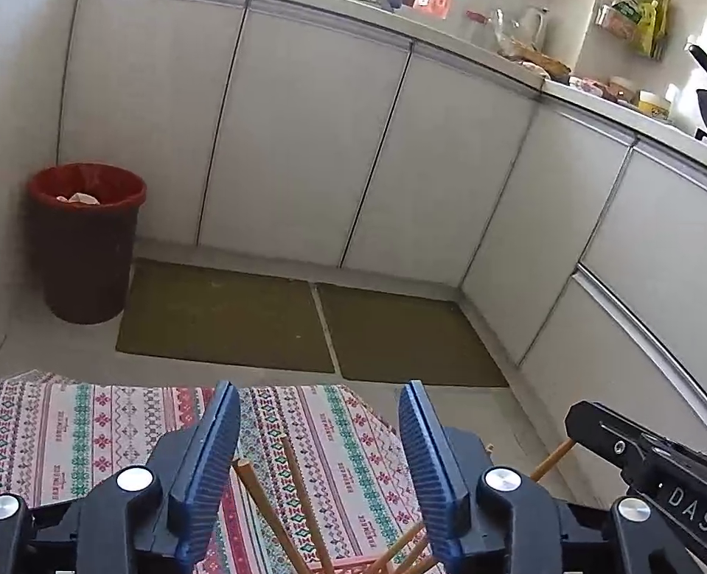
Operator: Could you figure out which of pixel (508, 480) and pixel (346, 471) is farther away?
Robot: pixel (346, 471)
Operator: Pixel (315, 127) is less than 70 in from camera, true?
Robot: yes
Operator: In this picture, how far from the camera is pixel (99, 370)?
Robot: 31.1 in
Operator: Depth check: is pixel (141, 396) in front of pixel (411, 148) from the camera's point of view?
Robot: yes
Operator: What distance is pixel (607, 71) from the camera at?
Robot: 51.8 in
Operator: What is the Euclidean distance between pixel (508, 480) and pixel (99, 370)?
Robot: 35.4 in
